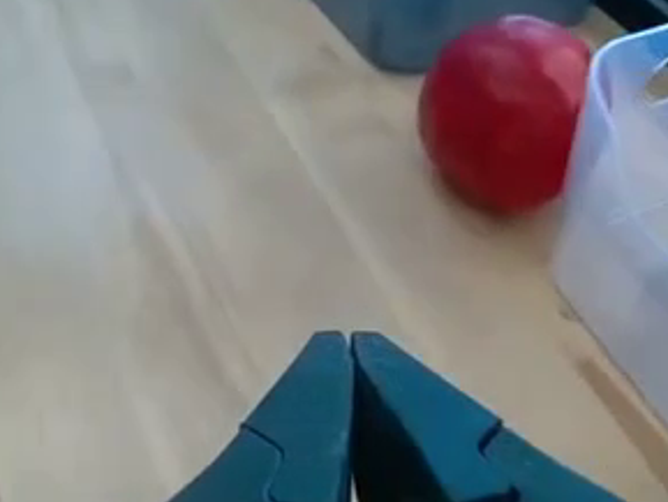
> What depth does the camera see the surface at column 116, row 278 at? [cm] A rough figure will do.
around 26 cm
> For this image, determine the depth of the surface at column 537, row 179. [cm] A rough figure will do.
around 27 cm
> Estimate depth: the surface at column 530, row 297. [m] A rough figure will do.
around 0.27 m
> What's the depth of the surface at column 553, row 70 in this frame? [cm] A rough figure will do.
around 25 cm
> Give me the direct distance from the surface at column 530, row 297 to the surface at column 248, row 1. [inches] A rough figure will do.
around 8 in
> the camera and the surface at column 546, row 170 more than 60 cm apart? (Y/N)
N
